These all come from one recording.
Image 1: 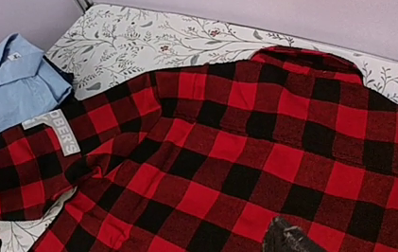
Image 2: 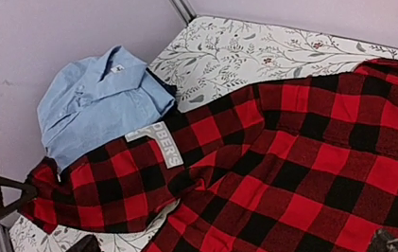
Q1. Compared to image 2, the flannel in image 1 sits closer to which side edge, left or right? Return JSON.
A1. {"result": "left"}

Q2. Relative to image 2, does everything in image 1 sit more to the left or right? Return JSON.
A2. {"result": "left"}

